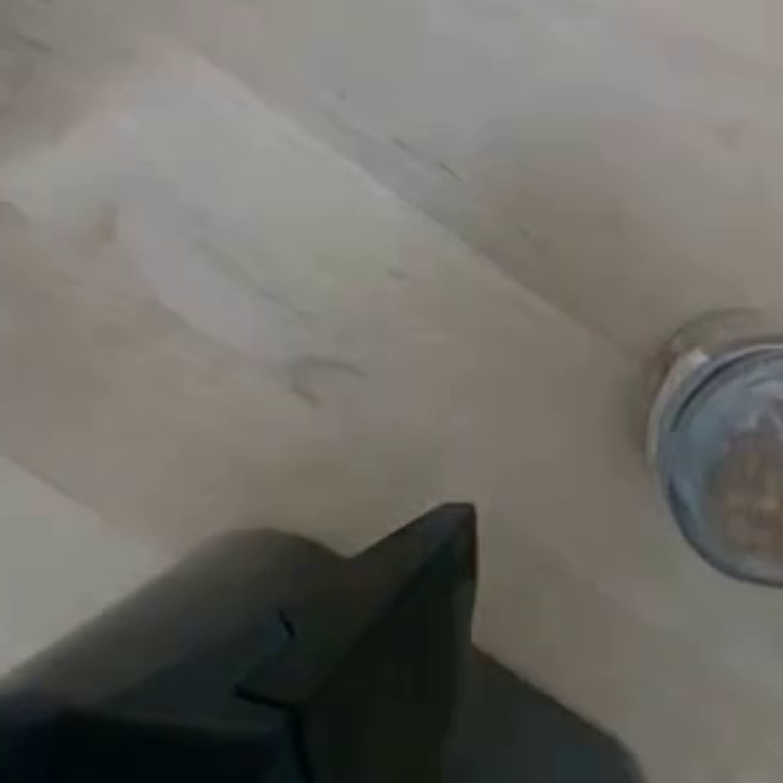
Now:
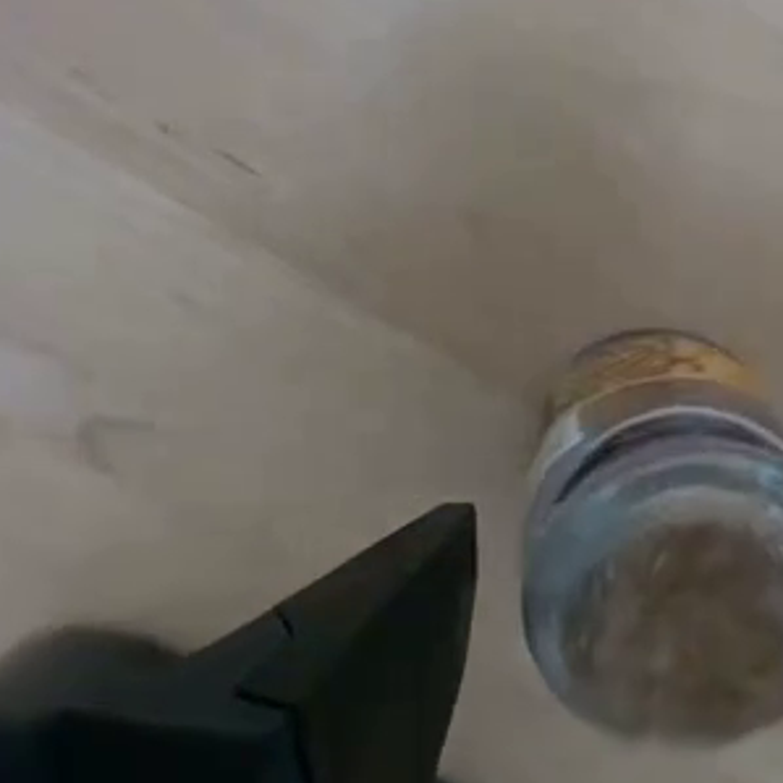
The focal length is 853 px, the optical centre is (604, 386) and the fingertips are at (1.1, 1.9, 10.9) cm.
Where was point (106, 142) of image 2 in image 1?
[353, 148]
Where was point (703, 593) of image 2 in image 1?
out of view
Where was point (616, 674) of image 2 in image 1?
[737, 513]
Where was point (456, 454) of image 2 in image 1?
[581, 403]
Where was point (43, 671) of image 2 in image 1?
[220, 571]
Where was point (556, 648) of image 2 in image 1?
[694, 499]
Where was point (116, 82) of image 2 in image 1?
[367, 104]
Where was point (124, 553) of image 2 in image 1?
[312, 470]
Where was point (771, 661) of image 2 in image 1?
out of view
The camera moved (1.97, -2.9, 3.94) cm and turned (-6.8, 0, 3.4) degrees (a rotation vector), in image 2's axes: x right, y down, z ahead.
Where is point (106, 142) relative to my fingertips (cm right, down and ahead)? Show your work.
Match in image 1: (353, 148)
Lens distortion: small
With the camera's turn undone = (353, 148) rotated by (6.8, 0, -3.4) degrees = (325, 51)
Parallax in x = 325 − 106 = 219 px
Pixels from centre = 325 − 604 = -279 px
Depth = (focal length × move right − pixels from centre × move ahead) / parallax = (853 × 1.97 − (-279) × 3.94) / 219 = (1680.41 − (-1099.26)) / 219 = 2779.67 / 219 = 12.7 cm
Right of the camera = (x − centre x) × depth / focal length = (106 − 604) × 12.7 / 853 = -7.4 cm
Down from the camera = (y − centre y) × depth / focal length = (142 − 386) × 12.7 / 853 = -3.6 cm
From the fingertips = (right, down, depth) − fingertips = (-7.4, -3.6, 12.7) − (1.1, 1.9, 10.9) = (-8.5, -5.5, 1.8) cm
Between the fingers? no
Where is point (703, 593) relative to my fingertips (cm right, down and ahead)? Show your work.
Match in image 1: out of view, so can't triangulate
Estimated depth ≈ 8.9 cm
Right of the camera = (x − centre x) × depth / focal length = (703 − 604) × 8.9 / 853 = 1.0 cm
Down from the camera = (y − centre y) × depth / focal length = (593 − 386) × 8.9 / 853 = 2.2 cm
From the fingertips = (right, down, depth) − fingertips = (1.0, 2.2, 8.9) − (1.1, 1.9, 10.9) = (-0.1, 0.3, -2.0) cm
Between the fingers? yes
